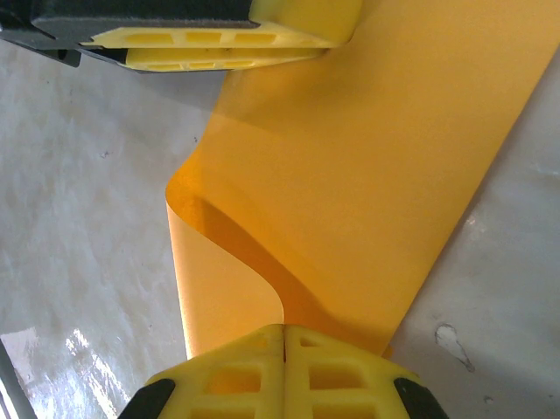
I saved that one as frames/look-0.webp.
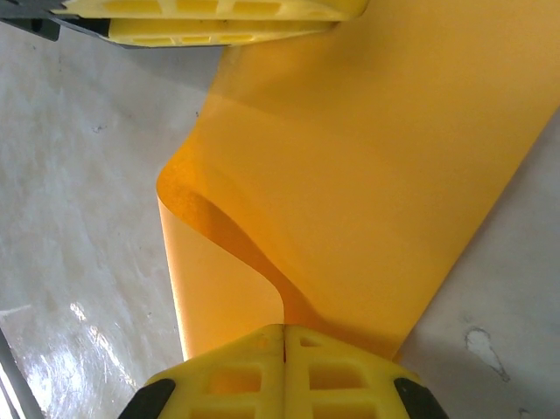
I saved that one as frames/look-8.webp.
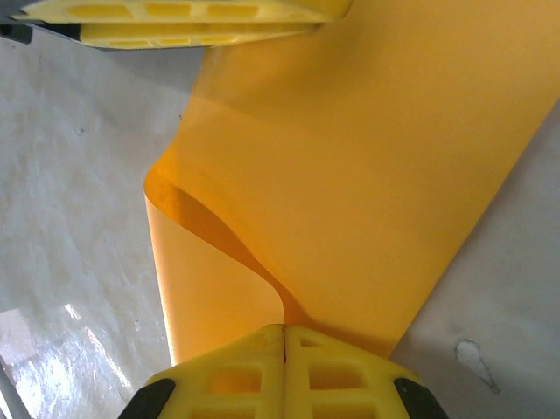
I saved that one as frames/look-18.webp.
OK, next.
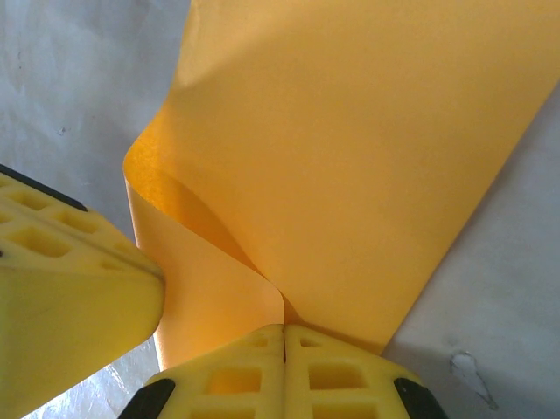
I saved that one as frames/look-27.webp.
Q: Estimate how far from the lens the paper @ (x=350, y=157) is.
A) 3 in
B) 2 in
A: A) 3 in
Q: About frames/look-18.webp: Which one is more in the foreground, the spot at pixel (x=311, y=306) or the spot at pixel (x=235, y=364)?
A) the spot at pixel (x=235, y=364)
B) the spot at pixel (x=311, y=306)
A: A) the spot at pixel (x=235, y=364)
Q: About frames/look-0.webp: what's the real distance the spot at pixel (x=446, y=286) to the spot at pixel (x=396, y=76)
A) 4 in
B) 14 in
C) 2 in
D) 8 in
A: C) 2 in
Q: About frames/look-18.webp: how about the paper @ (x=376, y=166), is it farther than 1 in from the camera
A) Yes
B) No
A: A) Yes
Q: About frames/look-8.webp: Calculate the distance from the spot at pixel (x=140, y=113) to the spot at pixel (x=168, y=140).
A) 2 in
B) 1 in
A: B) 1 in
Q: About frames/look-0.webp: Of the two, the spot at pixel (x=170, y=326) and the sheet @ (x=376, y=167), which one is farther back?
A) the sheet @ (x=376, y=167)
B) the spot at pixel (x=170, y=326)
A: B) the spot at pixel (x=170, y=326)
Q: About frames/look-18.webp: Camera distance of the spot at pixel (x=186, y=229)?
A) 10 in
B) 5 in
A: B) 5 in
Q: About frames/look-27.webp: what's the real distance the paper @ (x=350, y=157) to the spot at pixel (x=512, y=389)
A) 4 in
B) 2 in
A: B) 2 in
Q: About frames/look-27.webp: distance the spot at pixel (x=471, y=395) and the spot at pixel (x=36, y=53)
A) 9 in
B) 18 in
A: A) 9 in
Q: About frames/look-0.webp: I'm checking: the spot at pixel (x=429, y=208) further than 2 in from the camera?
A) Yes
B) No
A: A) Yes
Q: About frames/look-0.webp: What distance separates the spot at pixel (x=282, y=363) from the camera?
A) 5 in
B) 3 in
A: B) 3 in
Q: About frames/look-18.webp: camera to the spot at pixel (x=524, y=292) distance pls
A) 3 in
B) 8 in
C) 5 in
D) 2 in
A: A) 3 in
